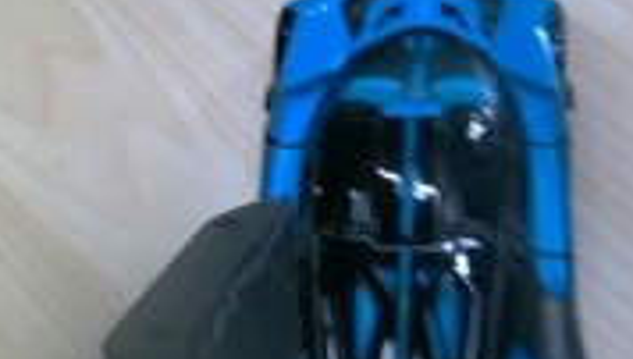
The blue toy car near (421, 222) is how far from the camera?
The camera is 0.135 meters from the blue toy car near (421, 222).

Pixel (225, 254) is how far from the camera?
The camera is 0.087 meters from pixel (225, 254).

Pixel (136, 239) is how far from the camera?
The camera is 0.187 meters from pixel (136, 239).

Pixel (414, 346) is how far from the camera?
The camera is 0.128 meters from pixel (414, 346).

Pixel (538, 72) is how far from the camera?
The camera is 0.160 meters from pixel (538, 72).

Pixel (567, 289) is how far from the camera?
The camera is 0.133 meters from pixel (567, 289).

